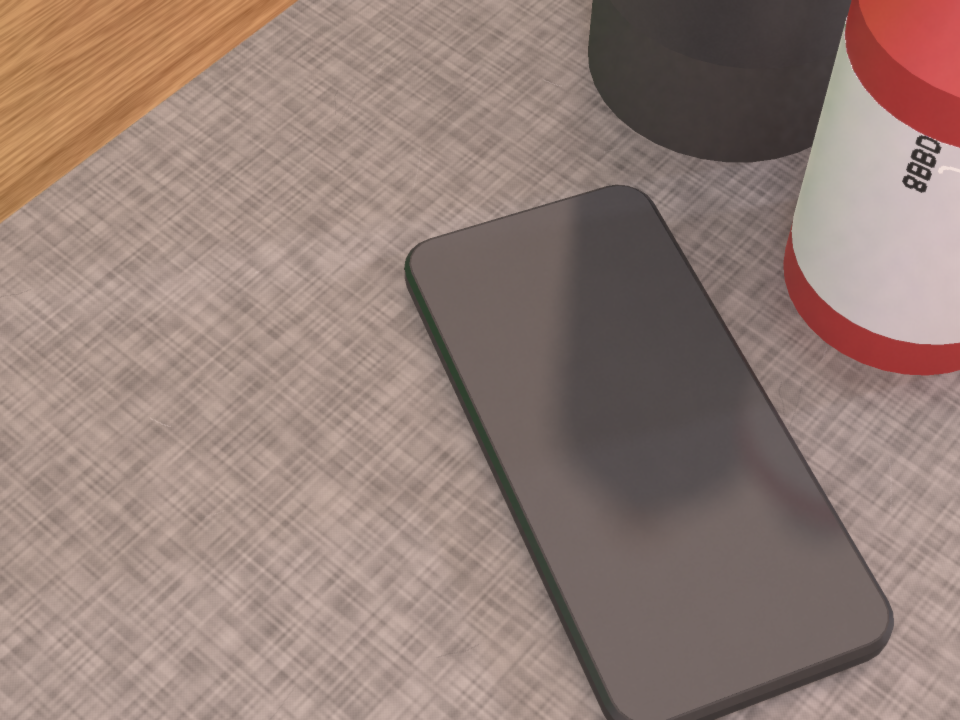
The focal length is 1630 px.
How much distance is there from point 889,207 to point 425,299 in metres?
0.129

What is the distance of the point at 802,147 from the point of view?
500mm

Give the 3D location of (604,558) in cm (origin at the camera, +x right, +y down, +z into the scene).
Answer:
(3.1, 5.0, 41.1)

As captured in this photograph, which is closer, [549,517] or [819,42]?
[549,517]

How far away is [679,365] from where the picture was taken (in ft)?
1.460

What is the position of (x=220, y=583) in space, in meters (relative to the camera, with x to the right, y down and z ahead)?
(-0.066, 0.057, 0.415)

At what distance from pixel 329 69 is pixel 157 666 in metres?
0.206

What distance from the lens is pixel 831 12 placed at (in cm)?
45.3

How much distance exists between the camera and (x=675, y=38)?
18.30 inches

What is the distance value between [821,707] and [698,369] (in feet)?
0.319

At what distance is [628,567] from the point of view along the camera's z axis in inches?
16.13

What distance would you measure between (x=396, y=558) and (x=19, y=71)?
1.323 metres

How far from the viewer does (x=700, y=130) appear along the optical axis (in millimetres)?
489

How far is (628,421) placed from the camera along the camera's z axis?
0.434 metres

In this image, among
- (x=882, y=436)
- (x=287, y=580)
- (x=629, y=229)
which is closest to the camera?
(x=287, y=580)

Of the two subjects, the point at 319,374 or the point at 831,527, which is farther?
the point at 319,374

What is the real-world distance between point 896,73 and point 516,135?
0.498 feet

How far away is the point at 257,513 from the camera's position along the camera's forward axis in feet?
1.399

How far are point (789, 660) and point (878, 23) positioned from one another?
0.501ft

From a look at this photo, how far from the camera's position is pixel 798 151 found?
0.500 metres

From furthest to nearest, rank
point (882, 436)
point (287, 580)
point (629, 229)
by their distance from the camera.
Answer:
point (629, 229) → point (882, 436) → point (287, 580)

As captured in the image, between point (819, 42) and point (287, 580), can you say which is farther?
point (819, 42)

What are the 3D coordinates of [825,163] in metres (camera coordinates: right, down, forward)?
(0.089, -0.051, 0.423)
